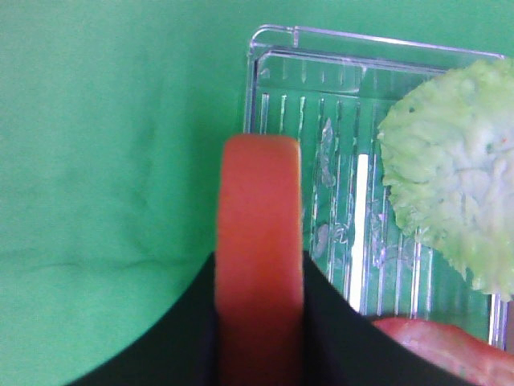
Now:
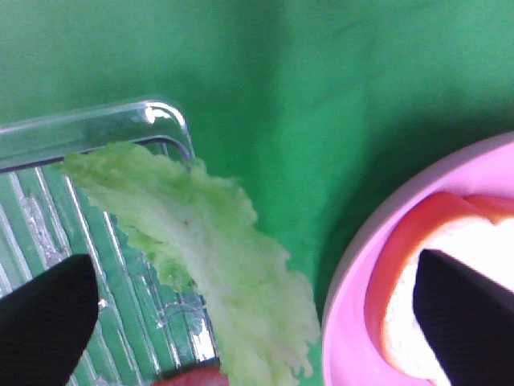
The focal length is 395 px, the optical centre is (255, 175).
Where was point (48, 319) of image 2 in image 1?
on the gripper
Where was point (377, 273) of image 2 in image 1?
out of view
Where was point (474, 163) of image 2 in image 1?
out of view
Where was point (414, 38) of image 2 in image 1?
out of view
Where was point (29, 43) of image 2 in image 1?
[367, 18]
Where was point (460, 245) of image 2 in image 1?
out of view
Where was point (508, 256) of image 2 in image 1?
out of view
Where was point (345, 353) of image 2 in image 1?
out of view
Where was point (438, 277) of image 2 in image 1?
on the gripper
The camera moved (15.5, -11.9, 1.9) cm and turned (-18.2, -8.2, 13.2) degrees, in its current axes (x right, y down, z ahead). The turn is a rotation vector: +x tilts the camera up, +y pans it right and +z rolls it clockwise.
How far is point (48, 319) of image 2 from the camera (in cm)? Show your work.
Same point in image 1: it moves with the camera, so can't triangulate
Depth by eye ≈ 9.4 cm
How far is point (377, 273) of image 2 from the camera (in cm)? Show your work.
Same point in image 1: out of view, so can't triangulate
Depth by eye ≈ 19.6 cm
